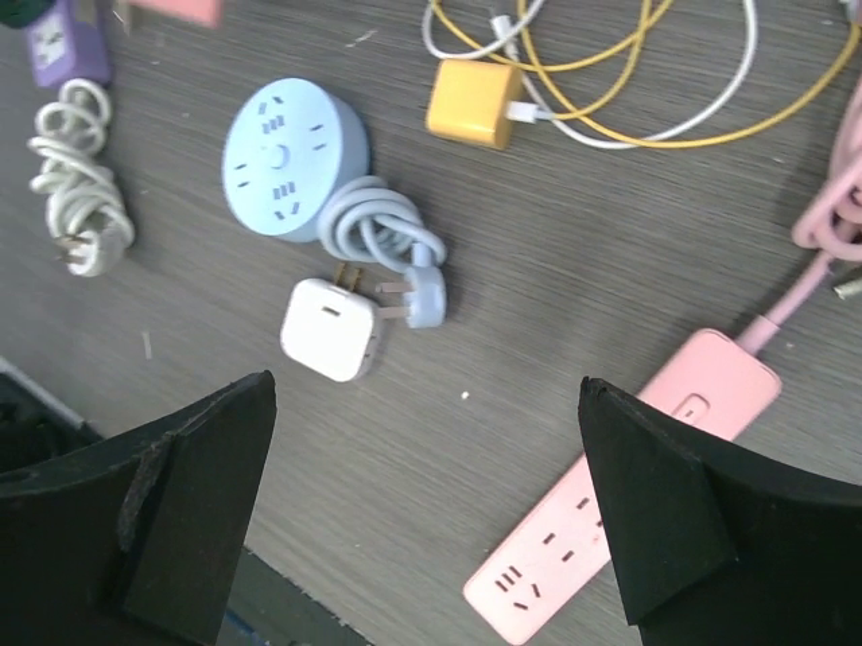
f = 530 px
[request] The yellow plug vs the white charger: which one is larger in actual size?
[reply] the white charger
[request] relative to the yellow plug, is the round blue socket left or right in the picture?
[reply] left
[request] From the camera's view, compared with the yellow plug, is the white charger right or left?
[reply] left
[request] in the photo, does the white charger have to go down or up to get to the round blue socket?
[reply] up
[request] To get to the white charger, what vertical direction in the photo does the yellow plug need to move in?
[reply] down
